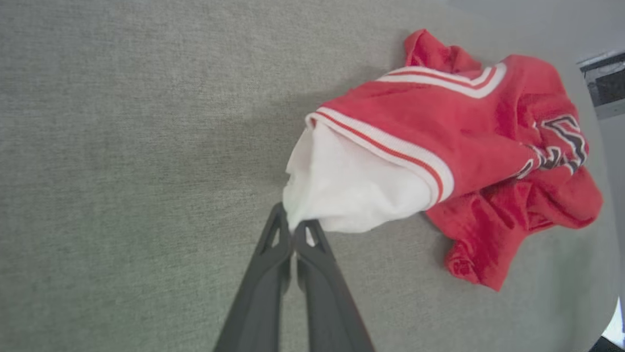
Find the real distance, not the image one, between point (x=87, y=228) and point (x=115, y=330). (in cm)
I'd say 5.4 centimetres.
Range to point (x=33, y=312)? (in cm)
Its depth is about 12.4 centimetres.
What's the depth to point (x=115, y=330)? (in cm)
Close to 13.9 centimetres.
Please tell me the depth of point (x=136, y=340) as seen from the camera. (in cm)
That's 14.2 centimetres.
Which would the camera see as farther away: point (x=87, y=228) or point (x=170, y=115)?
Point (x=170, y=115), by depth.
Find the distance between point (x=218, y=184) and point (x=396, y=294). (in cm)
roughly 15.8 centimetres
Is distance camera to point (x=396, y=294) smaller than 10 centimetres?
nope
